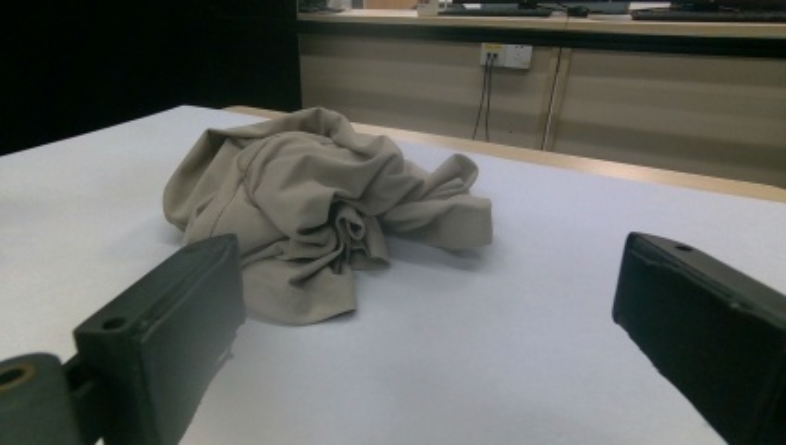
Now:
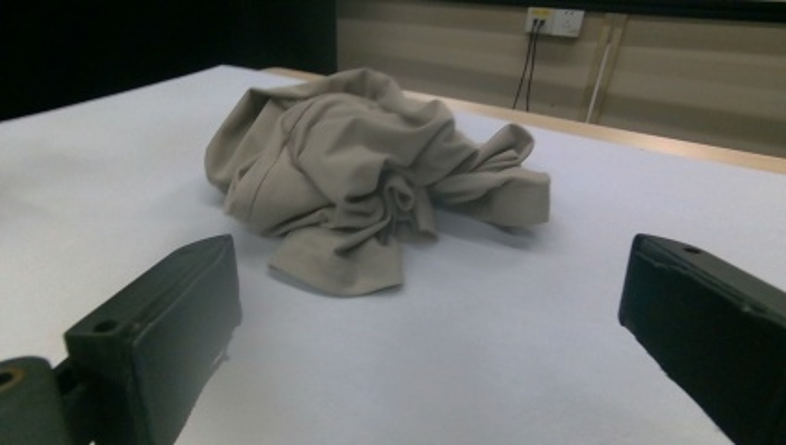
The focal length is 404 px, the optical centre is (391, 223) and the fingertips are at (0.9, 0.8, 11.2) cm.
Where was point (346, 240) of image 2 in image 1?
[300, 270]
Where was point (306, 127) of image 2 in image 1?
[261, 164]
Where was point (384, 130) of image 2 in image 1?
[334, 165]
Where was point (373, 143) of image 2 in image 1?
[324, 177]
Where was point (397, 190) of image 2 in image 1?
[348, 220]
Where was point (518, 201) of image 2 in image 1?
[462, 225]
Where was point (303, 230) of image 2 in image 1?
[259, 263]
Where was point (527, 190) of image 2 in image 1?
[470, 215]
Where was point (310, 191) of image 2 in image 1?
[265, 226]
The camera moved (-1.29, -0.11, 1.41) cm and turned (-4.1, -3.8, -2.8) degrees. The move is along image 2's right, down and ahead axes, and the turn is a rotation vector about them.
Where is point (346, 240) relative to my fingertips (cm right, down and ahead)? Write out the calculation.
Same point in image 1: (300, 270)
Lens distortion: small
Corrected for the turn = (300, 270) rotated by (4.1, 3.8, 2.8) degrees = (327, 237)
Parallax in x = 327 − 346 = -19 px
Pixels from centre = 327 − 391 = -64 px
Depth = (focal length × move right − pixels from centre × move ahead) / parallax = (404 × (-1.29) − (-64) × 1.41) / (-19) = (-521.16 − (-90.24)) / (-19) = -430.92 / (-19) = 22.7 cm
Right of the camera = (x − centre x) × depth / focal length = (346 − 391) × 22.7 / 404 = -2.5 cm
Down from the camera = (y − centre y) × depth / focal length = (240 − 223) × 22.7 / 404 = 1.0 cm
Offset = (right, down, depth) − fingertips = (-2.5, 1.0, 22.7) − (0.9, 0.8, 11.2) = (-3.4, 0.2, 11.5) cm
Would closing now pinch that exact spot? no
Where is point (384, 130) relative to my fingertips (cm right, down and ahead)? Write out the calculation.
Same point in image 1: (334, 165)
Lens distortion: small
Corrected for the turn = (334, 165) rotated by (4.1, 3.8, 2.8) degrees = (364, 134)
Parallax in x = 364 − 384 = -20 px
Pixels from centre = 364 − 391 = -27 px
Depth = (focal length × move right − pixels from centre × move ahead) / parallax = (404 × (-1.29) − (-27) × 1.41) / (-20) = (-521.16 − (-38.07)) / (-20) = -483.09 / (-20) = 24.2 cm
Right of the camera = (x − centre x) × depth / focal length = (384 − 391) × 24.2 / 404 = -0.4 cm
Down from the camera = (y − centre y) × depth / focal length = (130 − 223) × 24.2 / 404 = -5.6 cm
Offset = (right, down, depth) − fingertips = (-0.4, -5.6, 24.2) − (0.9, 0.8, 11.2) = (-1.3, -6.4, 13.0) cm
Would closing now pinch that exact spot? no
